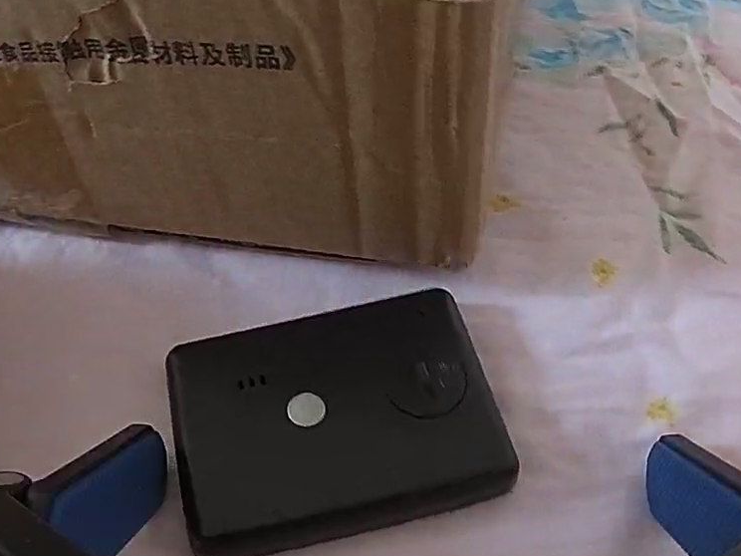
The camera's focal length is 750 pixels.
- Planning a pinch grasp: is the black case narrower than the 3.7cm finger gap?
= No
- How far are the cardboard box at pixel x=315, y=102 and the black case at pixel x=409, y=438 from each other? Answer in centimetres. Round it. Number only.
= 7
